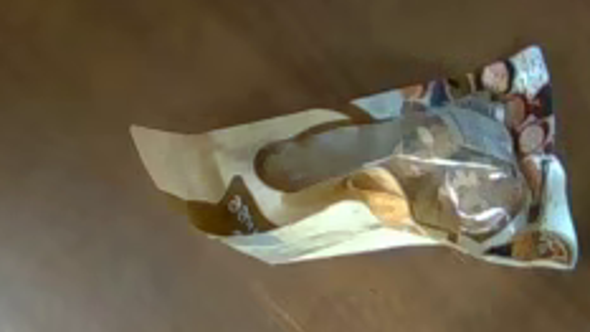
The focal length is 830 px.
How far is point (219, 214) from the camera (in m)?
0.41
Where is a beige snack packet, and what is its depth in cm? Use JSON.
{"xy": [414, 166], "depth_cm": 39.2}
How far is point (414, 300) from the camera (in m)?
0.43
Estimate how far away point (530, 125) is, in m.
0.42
